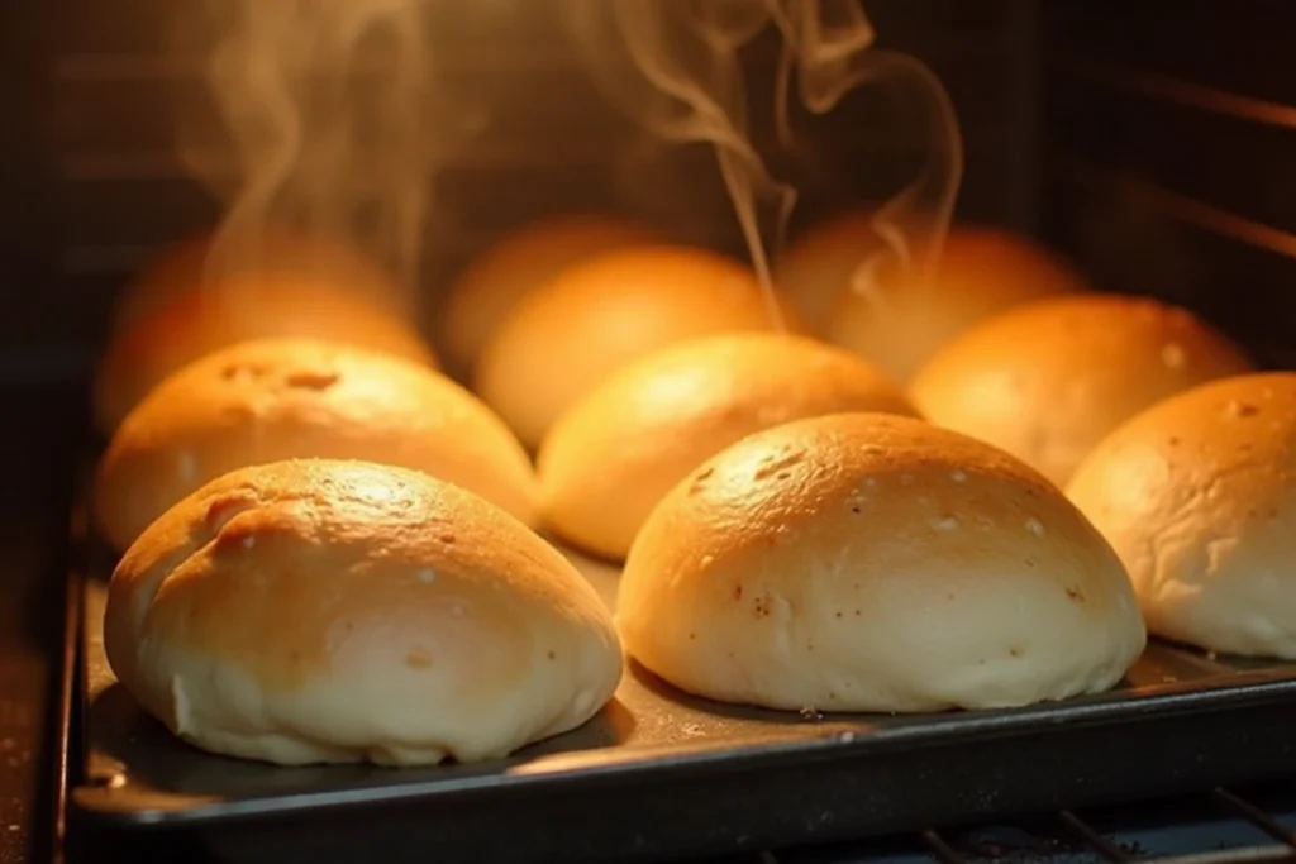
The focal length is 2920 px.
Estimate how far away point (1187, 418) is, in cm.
61.8
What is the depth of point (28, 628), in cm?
66.2
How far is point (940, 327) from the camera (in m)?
0.781
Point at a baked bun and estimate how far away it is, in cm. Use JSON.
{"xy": [875, 578], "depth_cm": 55.1}
